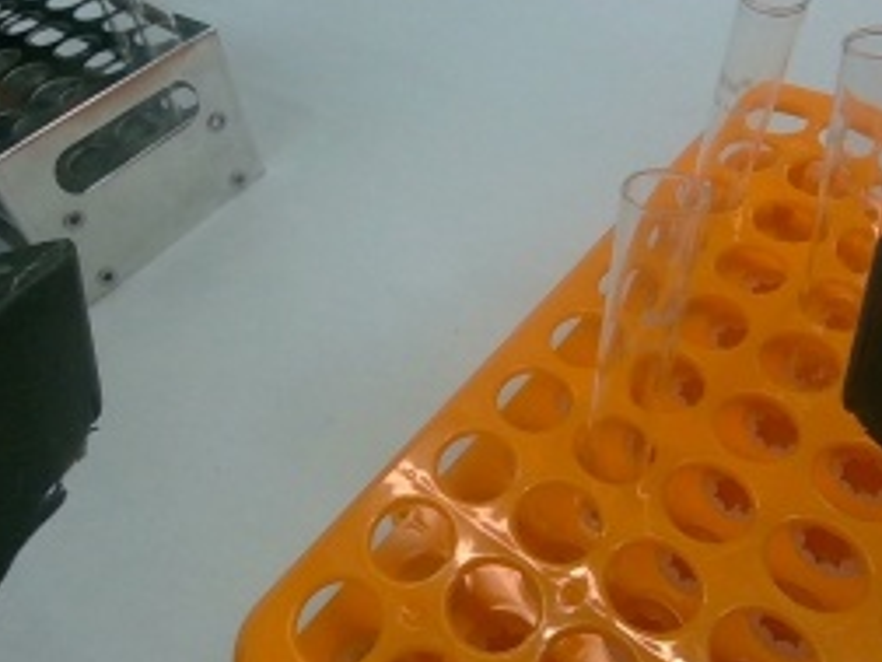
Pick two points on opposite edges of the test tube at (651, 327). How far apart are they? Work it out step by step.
Real size ≈ 1.4 cm
Opposite edges: (605, 319), (677, 332)
Size in pixels = √((677 − 605)² + (332 − 319)²) = 73 px
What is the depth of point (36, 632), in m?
0.211
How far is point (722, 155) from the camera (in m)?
0.212
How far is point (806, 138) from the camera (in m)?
0.237
